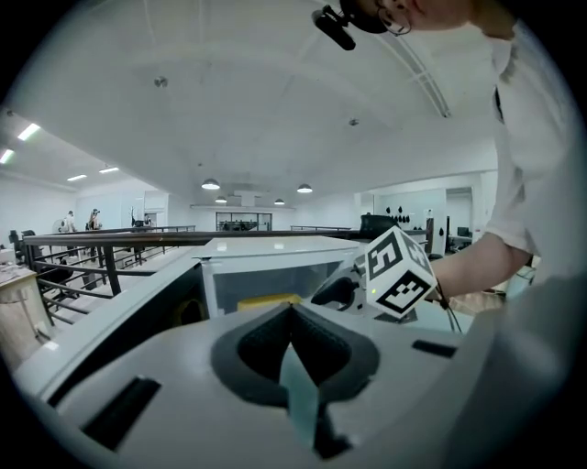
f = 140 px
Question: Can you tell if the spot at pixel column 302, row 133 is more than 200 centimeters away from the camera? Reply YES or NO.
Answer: YES

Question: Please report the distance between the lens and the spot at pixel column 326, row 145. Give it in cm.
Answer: It's 357.8 centimeters away.

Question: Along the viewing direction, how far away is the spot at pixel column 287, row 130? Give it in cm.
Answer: 307.5 centimeters from the camera.

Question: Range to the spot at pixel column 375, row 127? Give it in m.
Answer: Roughly 2.643 meters from the viewpoint.

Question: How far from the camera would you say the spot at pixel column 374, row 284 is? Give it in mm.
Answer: 142 millimeters or so.

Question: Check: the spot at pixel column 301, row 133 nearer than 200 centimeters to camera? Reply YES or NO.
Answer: NO

